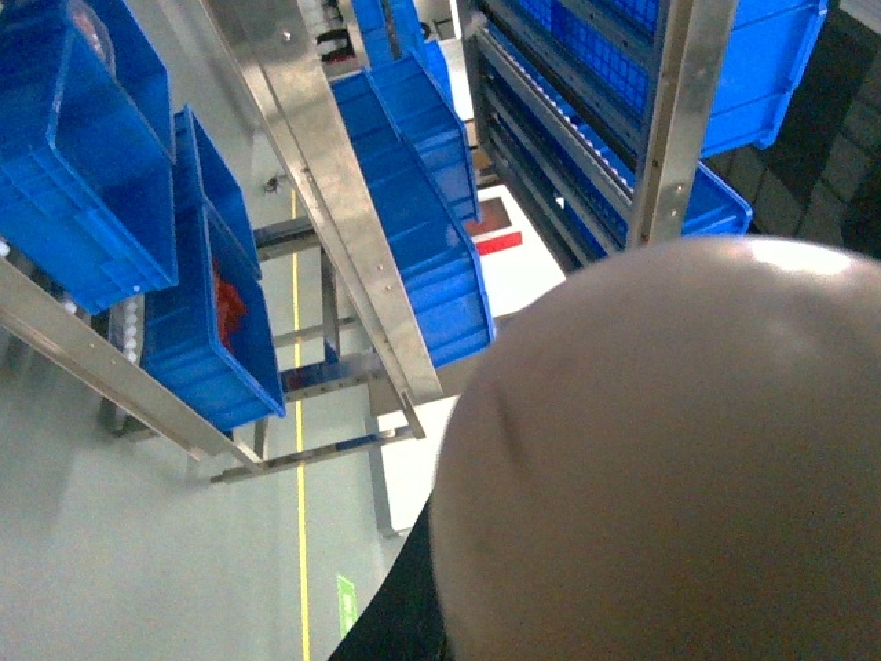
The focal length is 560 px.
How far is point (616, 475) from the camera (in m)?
0.069
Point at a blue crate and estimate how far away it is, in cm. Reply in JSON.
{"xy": [87, 210], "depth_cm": 83.5}
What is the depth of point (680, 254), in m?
0.083
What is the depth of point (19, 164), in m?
0.785
